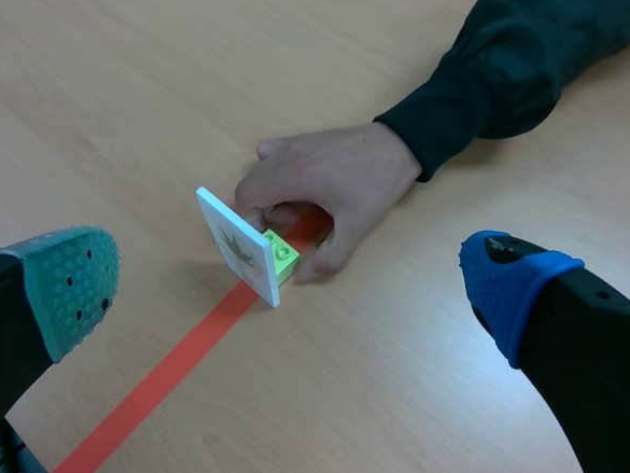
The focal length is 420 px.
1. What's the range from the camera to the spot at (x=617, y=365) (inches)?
2.6in from the camera.
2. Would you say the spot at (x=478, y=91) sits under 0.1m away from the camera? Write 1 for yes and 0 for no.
0
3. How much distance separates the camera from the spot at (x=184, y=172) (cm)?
I'd say 37.1cm.
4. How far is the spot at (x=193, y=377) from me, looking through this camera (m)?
The camera is 0.295m from the spot at (x=193, y=377).
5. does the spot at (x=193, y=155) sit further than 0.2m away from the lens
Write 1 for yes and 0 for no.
1
